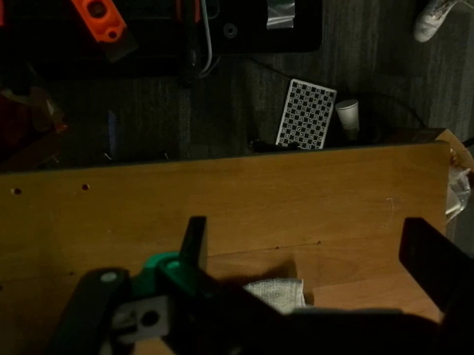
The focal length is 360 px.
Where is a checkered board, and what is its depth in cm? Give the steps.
Pixel: (311, 99)
Endpoints: (283, 111), (328, 122)
Span in the image = sqrt((328 - 283)^2 + (122 - 111)^2) = 46 px
Physical span ≈ 19.4 cm
Distance = focal length * physical span / span in the image = 360 * 19.4 / 46 = 151.8 cm
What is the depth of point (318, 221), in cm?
55.5
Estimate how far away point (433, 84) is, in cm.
154.5
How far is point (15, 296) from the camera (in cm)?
47.8
